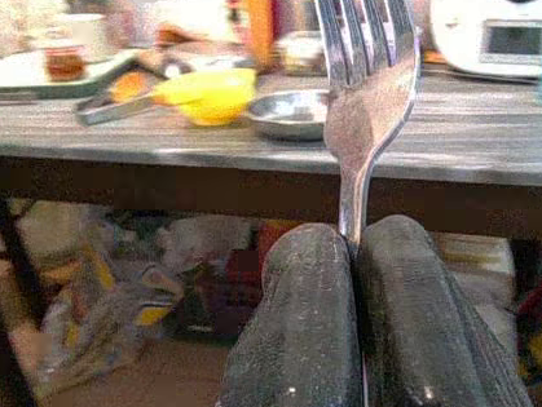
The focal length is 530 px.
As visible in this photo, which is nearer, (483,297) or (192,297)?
(483,297)

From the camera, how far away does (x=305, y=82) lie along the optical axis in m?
0.91

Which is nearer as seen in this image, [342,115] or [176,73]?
[342,115]

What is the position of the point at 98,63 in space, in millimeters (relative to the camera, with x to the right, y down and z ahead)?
(-314, -257, 1011)

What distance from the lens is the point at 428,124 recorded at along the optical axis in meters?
0.65

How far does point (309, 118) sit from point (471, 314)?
2.120 ft

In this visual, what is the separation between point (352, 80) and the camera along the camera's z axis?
0.13m

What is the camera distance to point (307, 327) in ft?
0.21

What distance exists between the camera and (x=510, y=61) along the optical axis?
81.8 centimetres

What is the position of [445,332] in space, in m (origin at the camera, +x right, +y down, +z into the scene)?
(0.021, 0.016, 0.062)

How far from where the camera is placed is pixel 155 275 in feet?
4.11

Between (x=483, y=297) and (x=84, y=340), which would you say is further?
(x=84, y=340)

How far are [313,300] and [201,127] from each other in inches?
25.33

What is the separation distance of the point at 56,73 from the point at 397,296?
925 millimetres

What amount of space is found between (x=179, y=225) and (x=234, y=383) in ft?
4.07

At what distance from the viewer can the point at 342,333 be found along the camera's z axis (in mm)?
65

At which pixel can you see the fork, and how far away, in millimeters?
(356, 43), 127 millimeters

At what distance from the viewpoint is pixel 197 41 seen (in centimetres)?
93.6
